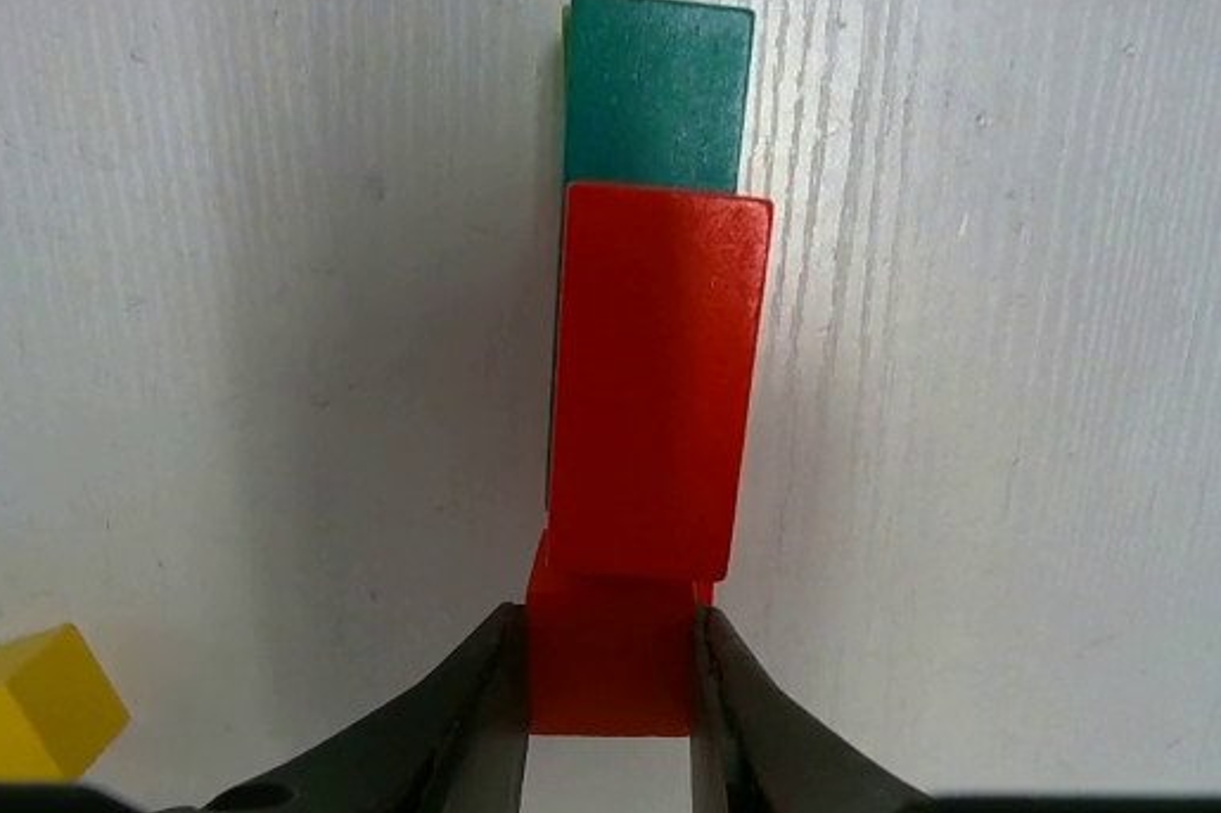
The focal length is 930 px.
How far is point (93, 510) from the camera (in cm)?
18.3
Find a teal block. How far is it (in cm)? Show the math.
Position in the image: (660, 69)
Endpoints: (568, 85), (745, 97)
Apparent span = sqrt((745 - 568)^2 + (97 - 85)^2) = 177 px
True span: about 2.4 cm
Depth = focal length * true span / apparent span = 930 * 2.4 / 177 = 12.6 cm
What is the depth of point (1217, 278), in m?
0.176
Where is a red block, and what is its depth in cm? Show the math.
Position in the image: (665, 266)
Endpoints: (630, 573), (670, 191)
Apparent span = sqrt((670 - 630)^2 + (573 - 191)^2) = 384 px
True span: about 4.8 cm
Depth = focal length * true span / apparent span = 930 * 4.8 / 384 = 11.6 cm
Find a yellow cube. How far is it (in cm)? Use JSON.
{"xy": [27, 709], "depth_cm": 17.3}
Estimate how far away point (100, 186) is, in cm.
16.3
